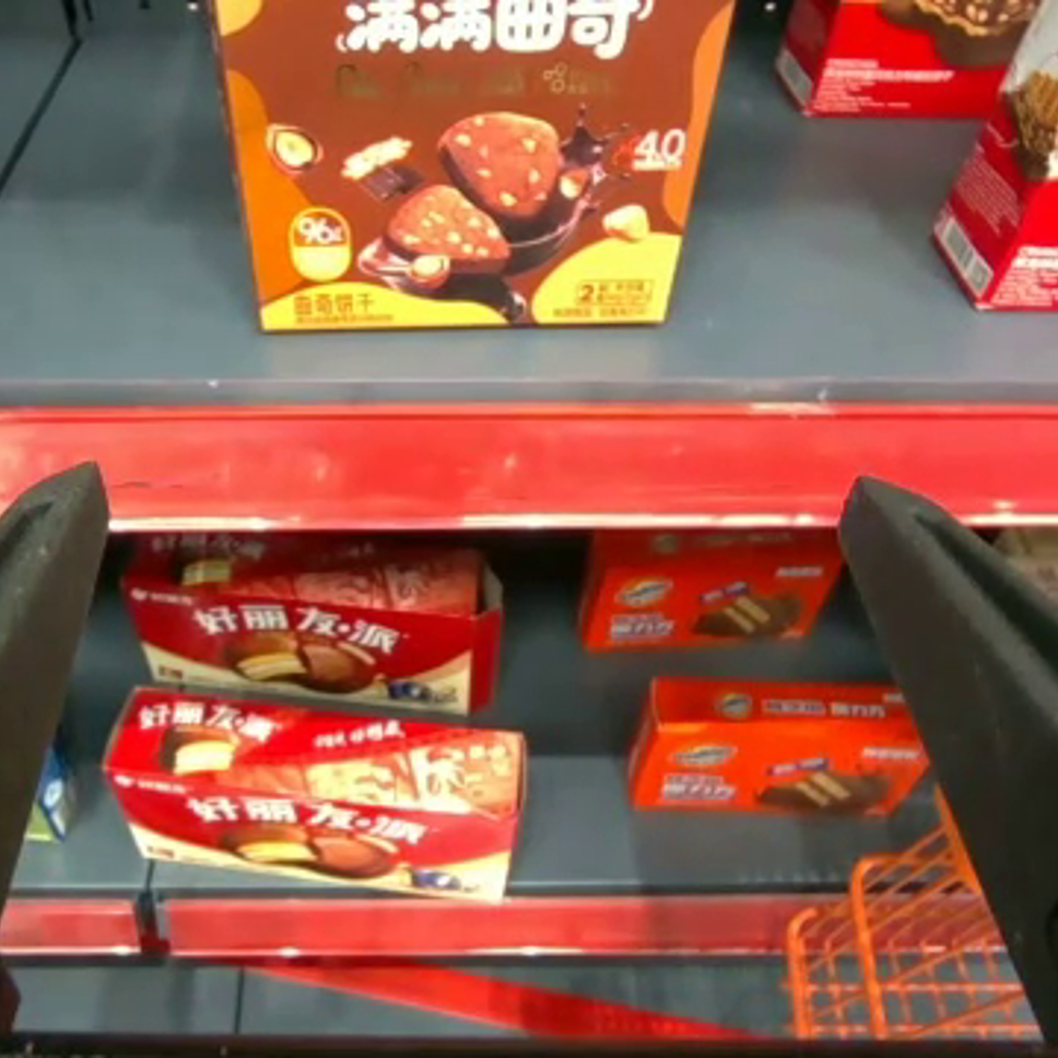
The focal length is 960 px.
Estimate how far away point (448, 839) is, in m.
0.515
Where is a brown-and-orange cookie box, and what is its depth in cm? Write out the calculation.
Location: (263, 789)
Endpoints: (103, 766), (517, 820)
Span in the image = sqrt((517 - 103)**2 + (820 - 766)**2) = 418 px
Actual span ~ 22.1 cm
Distance = focal length * actual span / span in the image = 960 * 22.1 / 418 = 50.8 cm
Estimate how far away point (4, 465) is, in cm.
28.5
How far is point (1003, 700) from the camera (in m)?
0.088
